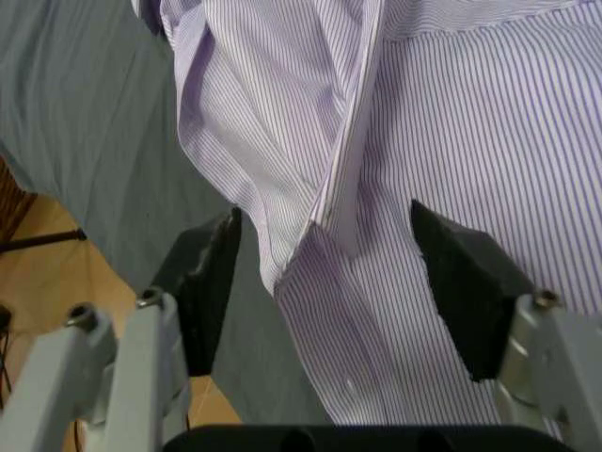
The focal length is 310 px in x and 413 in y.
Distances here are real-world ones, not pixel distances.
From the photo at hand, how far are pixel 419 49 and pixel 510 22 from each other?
0.04 m

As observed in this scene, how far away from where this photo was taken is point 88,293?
109.1 centimetres

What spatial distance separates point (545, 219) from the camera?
13.8cm

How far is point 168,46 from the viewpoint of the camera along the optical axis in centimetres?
29.6

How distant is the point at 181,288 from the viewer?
0.09 meters

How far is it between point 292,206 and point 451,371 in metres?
0.11

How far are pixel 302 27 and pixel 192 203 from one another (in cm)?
14.4

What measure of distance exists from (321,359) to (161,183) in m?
0.19

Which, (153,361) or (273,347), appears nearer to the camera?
(153,361)

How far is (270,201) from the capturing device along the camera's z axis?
0.21 metres

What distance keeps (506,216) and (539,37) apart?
0.226ft

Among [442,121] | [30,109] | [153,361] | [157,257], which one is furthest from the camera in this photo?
[30,109]

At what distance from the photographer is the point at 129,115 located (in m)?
0.30

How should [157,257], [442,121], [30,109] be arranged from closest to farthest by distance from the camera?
[442,121] → [157,257] → [30,109]

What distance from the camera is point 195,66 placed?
212 mm

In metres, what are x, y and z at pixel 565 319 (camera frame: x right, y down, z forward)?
(0.064, 0.016, 0.071)

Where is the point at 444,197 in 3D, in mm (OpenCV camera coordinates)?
(79, -12, 161)

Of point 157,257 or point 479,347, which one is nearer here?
point 479,347

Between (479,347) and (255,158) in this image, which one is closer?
(479,347)

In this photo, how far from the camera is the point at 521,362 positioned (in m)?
0.08

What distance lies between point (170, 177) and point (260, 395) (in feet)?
0.53

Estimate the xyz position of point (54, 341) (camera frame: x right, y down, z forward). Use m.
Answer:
(-0.059, 0.021, 0.073)

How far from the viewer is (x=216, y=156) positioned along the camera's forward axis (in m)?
0.23
